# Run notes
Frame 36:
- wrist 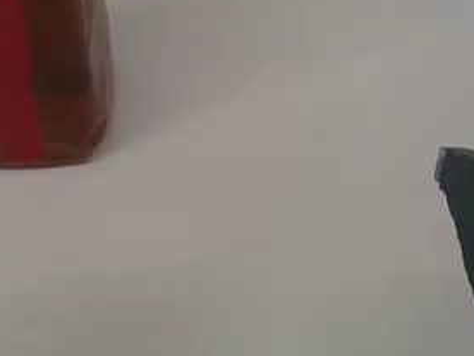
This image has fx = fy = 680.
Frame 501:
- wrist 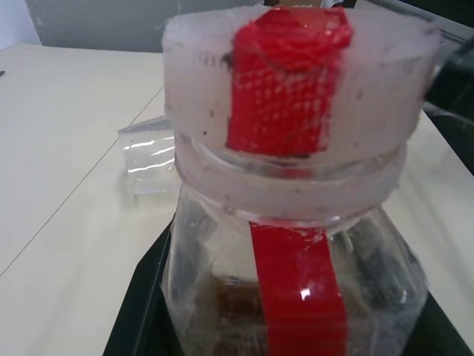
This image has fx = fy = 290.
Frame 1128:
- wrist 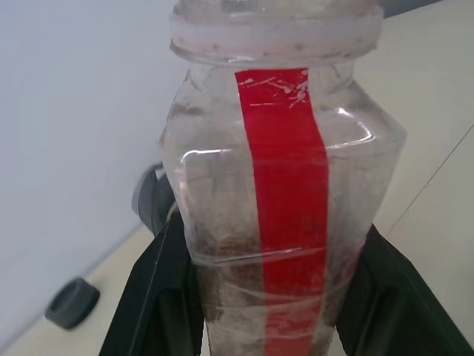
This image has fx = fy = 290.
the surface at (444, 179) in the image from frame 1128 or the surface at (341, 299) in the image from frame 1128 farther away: The surface at (444, 179) in the image from frame 1128
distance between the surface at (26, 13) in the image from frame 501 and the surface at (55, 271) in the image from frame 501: 682 millimetres
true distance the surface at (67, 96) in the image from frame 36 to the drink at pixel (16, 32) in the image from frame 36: 22 millimetres
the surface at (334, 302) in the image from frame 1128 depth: 65 millimetres
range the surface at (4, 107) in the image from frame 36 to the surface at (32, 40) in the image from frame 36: 21 millimetres
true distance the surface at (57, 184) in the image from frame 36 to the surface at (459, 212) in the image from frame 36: 112 millimetres
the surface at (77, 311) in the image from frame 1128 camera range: 405 millimetres
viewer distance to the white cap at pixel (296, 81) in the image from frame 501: 67 millimetres
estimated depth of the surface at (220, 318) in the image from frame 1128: 67 millimetres
